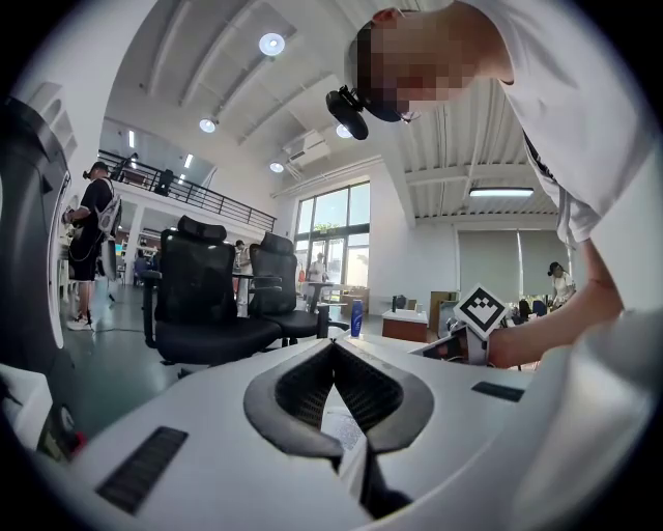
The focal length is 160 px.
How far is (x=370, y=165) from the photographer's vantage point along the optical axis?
4.51 meters

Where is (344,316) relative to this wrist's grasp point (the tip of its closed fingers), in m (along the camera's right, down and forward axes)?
(0.350, 1.271, 3.617)

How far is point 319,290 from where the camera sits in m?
1.40

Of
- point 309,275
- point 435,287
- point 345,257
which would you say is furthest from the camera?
point 345,257

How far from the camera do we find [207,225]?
989mm

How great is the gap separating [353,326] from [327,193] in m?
6.02

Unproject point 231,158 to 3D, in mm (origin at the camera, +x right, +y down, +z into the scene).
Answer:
(-3702, -3960, 4675)

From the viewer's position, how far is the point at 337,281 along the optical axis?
5163 mm

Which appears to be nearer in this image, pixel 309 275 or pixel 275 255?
pixel 275 255

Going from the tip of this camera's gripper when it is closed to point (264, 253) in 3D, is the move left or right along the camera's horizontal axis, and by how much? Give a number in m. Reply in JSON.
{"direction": "left", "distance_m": 0.580}

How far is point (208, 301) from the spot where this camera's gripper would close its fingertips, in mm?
1034

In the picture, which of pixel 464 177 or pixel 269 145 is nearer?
pixel 464 177

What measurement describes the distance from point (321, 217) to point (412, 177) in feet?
13.36

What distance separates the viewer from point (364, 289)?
419.6 cm

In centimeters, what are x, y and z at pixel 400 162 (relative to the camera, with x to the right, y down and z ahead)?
(97.5, -139.7, 184.2)

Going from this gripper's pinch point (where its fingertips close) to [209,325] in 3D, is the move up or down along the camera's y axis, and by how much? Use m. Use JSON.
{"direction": "down", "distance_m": 0.266}

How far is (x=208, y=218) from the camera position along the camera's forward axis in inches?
168.61

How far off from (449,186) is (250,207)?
642.4cm

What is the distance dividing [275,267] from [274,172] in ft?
22.06

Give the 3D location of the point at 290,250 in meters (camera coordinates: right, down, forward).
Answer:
(-0.397, -0.128, 1.552)

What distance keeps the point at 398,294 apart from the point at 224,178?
22.794 feet

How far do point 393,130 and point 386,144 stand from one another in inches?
9.24

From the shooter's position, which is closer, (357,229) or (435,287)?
(435,287)

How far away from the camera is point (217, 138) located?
4.00 meters

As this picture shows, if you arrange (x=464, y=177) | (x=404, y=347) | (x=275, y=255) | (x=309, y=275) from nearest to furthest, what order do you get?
(x=404, y=347) → (x=275, y=255) → (x=464, y=177) → (x=309, y=275)

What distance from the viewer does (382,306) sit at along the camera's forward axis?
4106 mm

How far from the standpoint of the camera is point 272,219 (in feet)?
21.84
